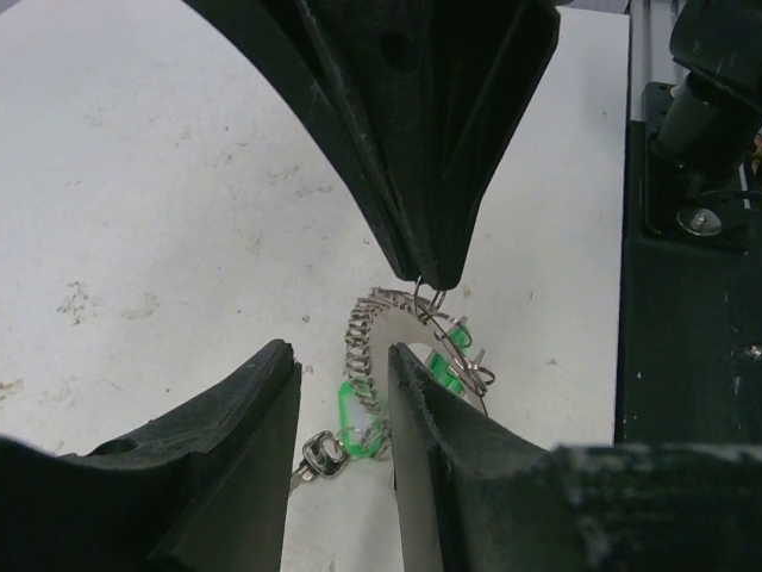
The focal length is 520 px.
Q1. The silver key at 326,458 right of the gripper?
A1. No.

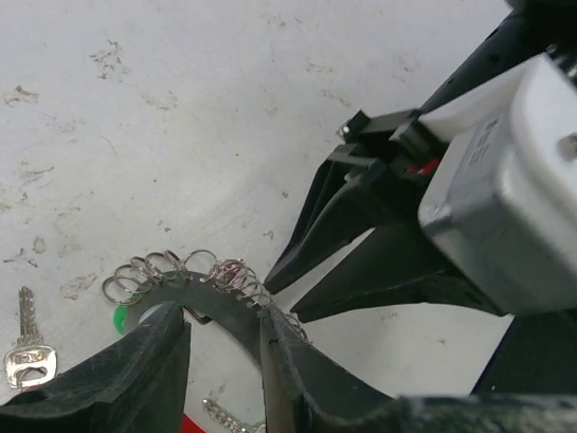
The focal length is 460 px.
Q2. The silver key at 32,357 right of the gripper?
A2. No.

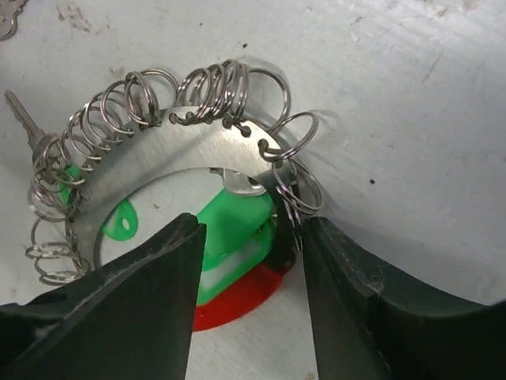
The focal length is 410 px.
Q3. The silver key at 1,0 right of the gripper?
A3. No.

